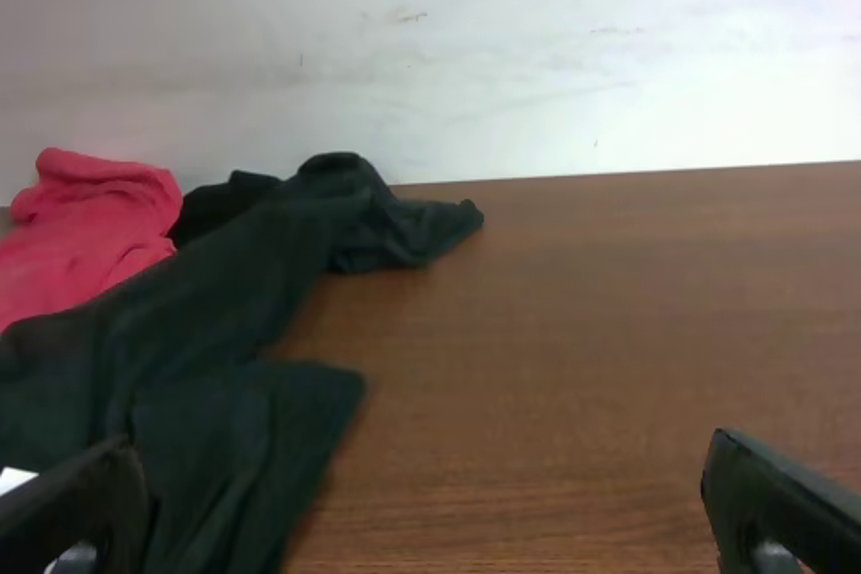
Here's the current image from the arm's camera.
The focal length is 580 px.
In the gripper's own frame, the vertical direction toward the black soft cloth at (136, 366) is down.
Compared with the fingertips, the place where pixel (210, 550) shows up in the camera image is lower.
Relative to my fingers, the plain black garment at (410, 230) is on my left.
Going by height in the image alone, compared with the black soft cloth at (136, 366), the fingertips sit lower.
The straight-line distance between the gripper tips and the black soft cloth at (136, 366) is 11 inches.
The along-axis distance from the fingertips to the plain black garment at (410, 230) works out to 14 inches.
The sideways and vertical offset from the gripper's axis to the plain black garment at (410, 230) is 1 inch left and 5 inches down.
